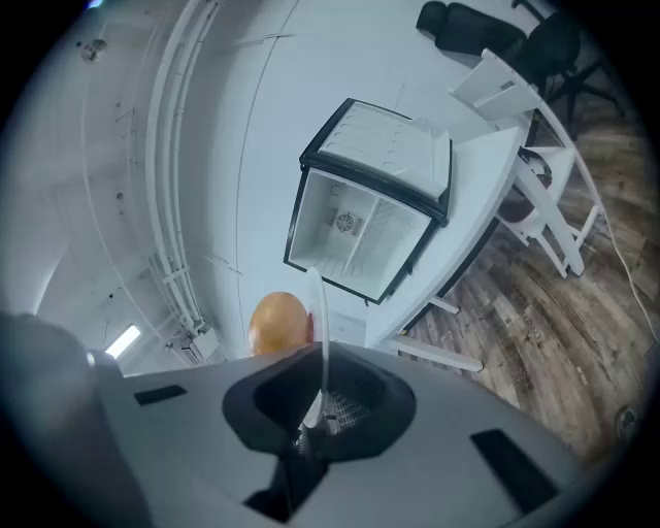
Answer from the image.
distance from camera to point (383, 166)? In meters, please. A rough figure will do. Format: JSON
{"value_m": 0.39}
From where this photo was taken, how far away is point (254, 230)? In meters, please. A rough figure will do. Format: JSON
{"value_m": 1.43}
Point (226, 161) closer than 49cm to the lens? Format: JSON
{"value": false}
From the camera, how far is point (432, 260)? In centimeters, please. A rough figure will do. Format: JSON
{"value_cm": 42}
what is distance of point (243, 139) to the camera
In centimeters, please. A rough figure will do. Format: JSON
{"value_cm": 100}
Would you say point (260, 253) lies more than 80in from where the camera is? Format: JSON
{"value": false}
